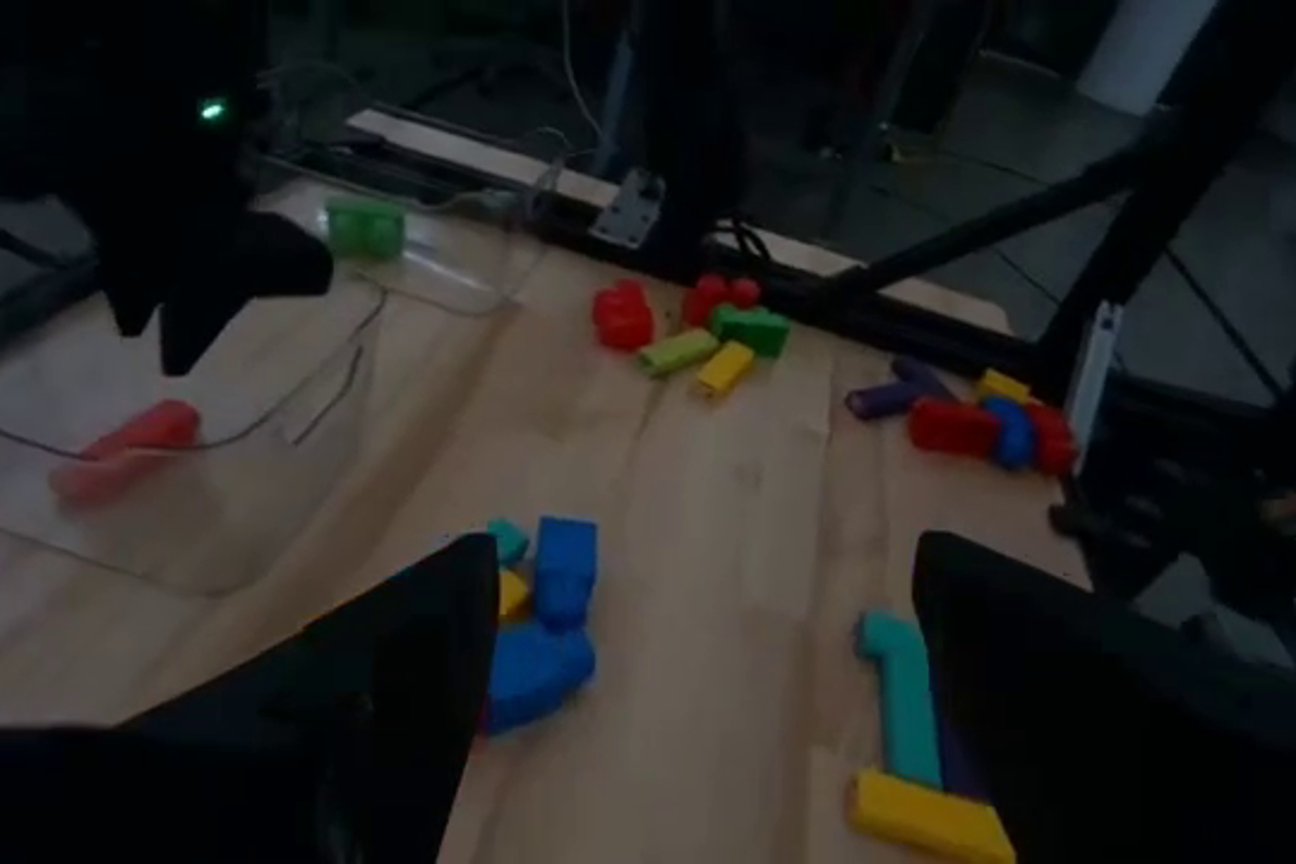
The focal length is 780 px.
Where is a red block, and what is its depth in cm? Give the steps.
Pixel: (954, 428)
Edge pixels: (908, 420), (998, 436)
Apparent size = sqrt((998 - 908)^2 + (436 - 420)^2) = 91 px
Actual size ≈ 7.4 cm
Distance from the camera = focal length * actual size / apparent size = 780 * 7.4 / 91 = 63.4 cm
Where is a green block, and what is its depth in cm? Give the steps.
Pixel: (366, 224)
Edge pixels: (327, 229), (404, 229)
Apparent size = 404 - 327 = 77 px
Actual size ≈ 6.1 cm
Distance from the camera = focal length * actual size / apparent size = 780 * 6.1 / 77 = 61.8 cm
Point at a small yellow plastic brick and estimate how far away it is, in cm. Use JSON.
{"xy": [728, 363], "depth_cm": 62.5}
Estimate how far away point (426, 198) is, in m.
0.74
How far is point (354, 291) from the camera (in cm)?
61.0
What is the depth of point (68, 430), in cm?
43.8
